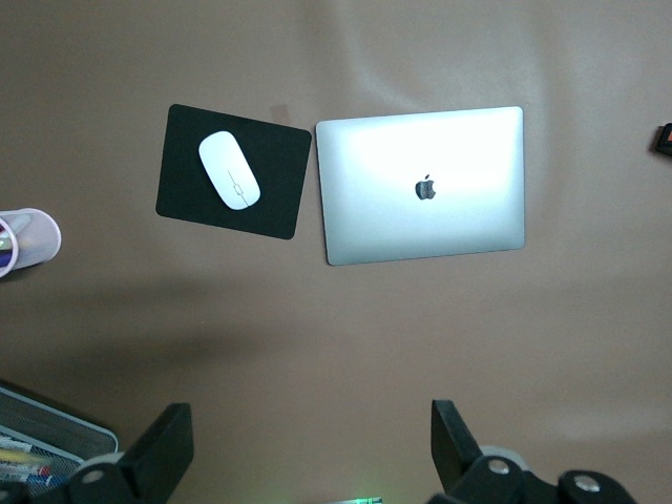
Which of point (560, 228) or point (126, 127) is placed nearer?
point (126, 127)

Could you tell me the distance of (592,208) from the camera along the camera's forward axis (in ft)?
2.044

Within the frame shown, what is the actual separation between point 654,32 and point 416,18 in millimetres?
346

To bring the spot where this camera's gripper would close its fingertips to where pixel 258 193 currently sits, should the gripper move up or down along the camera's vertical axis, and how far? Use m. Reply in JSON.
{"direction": "up", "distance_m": 0.153}

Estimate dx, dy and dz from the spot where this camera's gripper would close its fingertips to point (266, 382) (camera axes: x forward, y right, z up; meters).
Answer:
(0.483, -0.106, -0.139)

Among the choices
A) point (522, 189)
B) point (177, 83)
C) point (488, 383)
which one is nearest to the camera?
point (177, 83)

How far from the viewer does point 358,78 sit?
57.9 centimetres

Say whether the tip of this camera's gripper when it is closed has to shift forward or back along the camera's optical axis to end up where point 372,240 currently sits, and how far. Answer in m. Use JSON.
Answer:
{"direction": "forward", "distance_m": 0.448}

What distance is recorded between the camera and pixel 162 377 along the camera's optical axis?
63.8 cm

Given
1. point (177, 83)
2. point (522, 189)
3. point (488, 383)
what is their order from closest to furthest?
point (177, 83) → point (522, 189) → point (488, 383)

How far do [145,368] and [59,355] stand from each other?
0.133 m

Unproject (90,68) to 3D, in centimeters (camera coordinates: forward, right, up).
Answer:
(56.2, -34.7, 26.2)

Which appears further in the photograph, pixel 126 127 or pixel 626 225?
pixel 626 225

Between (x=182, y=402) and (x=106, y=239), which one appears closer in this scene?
(x=106, y=239)

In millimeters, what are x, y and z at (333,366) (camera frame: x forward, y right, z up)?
(647, -9, -176)

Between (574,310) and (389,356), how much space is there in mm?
308

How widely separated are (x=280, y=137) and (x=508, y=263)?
0.396 metres

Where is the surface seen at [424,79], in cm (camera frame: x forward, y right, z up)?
(58.3, 12.3, 25.5)

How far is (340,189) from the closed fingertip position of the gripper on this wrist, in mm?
462

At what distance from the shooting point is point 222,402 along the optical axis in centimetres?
64.9

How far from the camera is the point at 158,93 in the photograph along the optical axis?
57.1 cm

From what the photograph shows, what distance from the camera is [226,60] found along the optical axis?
0.568 meters

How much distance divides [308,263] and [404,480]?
408 mm

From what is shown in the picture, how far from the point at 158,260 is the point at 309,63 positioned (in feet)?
1.194

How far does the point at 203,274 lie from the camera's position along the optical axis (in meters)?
0.615

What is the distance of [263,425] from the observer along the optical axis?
2.161ft

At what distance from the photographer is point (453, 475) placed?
4.72 inches
